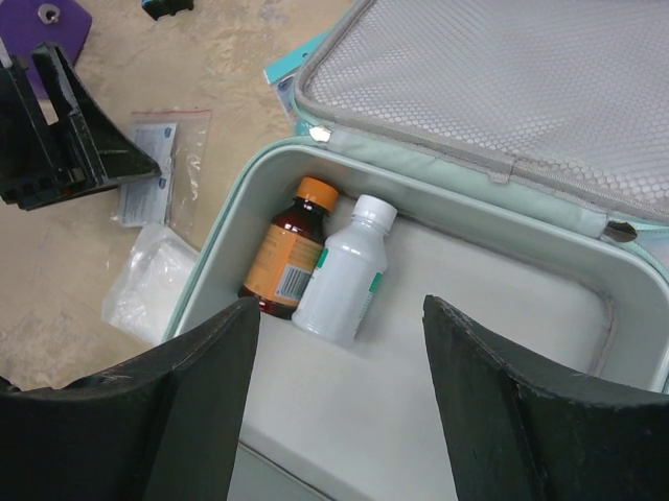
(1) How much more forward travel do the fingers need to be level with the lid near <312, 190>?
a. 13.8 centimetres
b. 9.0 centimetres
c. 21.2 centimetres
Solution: a. 13.8 centimetres
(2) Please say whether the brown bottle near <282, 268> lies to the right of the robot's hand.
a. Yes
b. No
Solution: b. No
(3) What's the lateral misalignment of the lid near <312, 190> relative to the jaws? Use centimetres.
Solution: 2.0 centimetres left
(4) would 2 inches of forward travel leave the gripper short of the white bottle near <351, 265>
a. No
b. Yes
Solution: b. Yes
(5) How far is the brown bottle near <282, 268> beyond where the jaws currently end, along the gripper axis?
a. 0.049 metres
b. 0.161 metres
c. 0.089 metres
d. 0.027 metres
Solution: c. 0.089 metres
